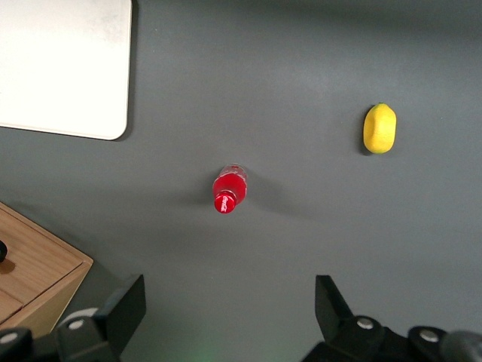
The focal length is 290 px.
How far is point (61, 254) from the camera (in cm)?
56.2
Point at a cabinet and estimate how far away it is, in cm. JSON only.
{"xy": [34, 275], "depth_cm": 48.5}
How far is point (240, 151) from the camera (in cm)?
54.9
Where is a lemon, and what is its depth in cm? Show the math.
Location: (380, 128)
Opposite edges: (379, 103), (379, 153)
Size in pixels = 153 - 103 = 50 px
Actual size ≈ 8.7 cm
Depth = focal length * actual size / size in pixels = 290 * 8.7 / 50 = 50.5 cm
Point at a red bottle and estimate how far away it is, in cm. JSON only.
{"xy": [227, 189], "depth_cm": 40.3}
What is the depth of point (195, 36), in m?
0.51
